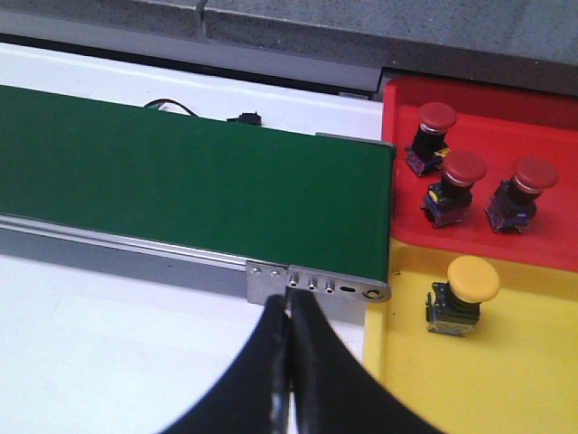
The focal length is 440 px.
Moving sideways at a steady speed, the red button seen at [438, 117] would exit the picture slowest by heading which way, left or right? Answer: left
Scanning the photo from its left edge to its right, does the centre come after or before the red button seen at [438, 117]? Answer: before
